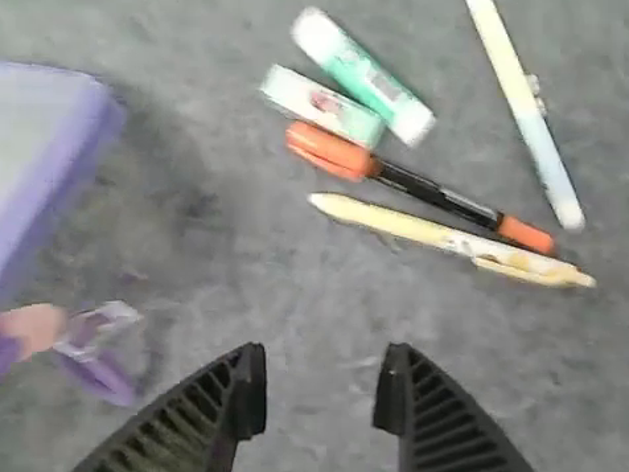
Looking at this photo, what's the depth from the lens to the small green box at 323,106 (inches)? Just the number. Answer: 11.5
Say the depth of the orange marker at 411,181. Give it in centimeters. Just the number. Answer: 29.9
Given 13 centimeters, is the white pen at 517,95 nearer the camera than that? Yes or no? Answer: No.
